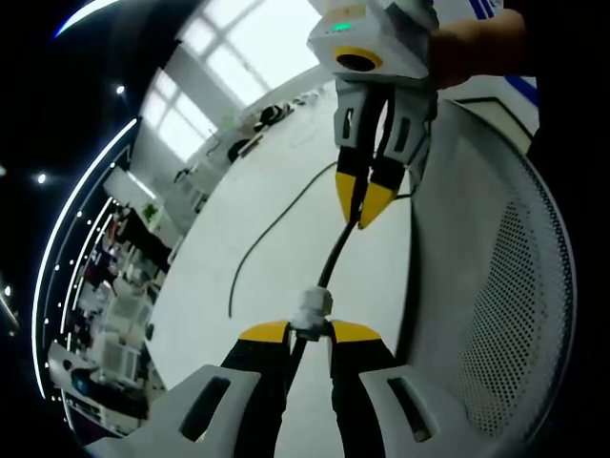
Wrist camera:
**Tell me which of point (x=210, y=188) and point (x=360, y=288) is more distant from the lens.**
point (x=210, y=188)

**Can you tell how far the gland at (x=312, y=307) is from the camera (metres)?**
0.107

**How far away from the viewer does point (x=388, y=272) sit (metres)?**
0.325

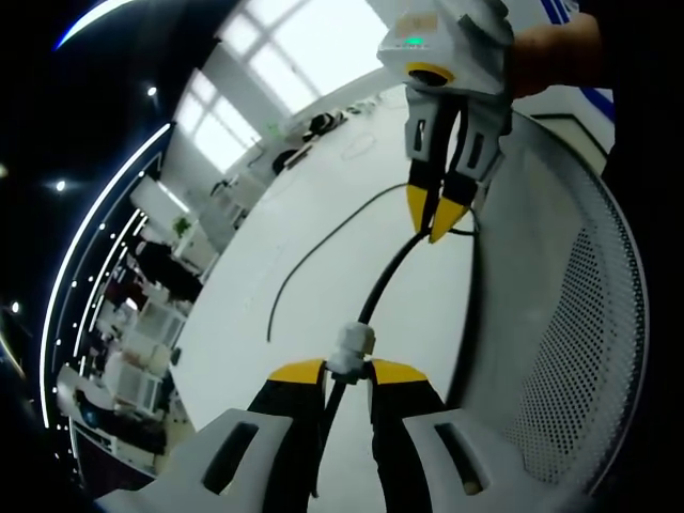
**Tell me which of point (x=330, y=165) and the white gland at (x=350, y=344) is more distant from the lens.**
point (x=330, y=165)

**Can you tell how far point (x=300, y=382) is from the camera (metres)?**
0.080

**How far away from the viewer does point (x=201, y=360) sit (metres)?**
0.628

